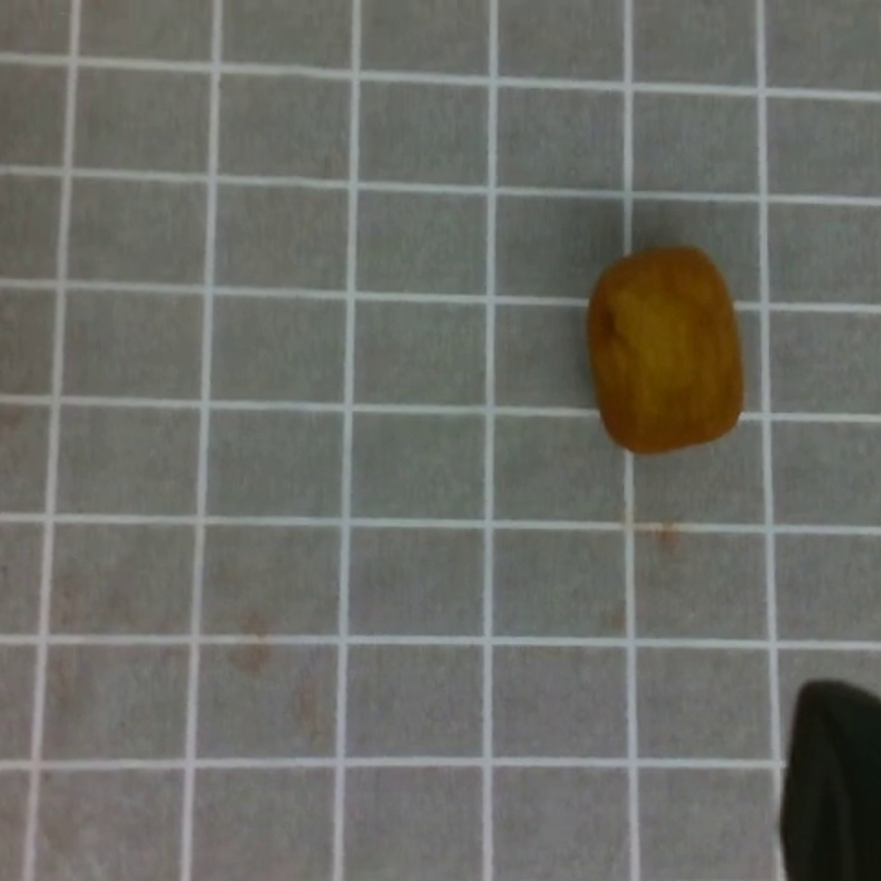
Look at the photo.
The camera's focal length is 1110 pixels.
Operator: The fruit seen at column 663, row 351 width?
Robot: approximately 5.0 cm
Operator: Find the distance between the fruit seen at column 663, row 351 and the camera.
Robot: approximately 35.6 cm
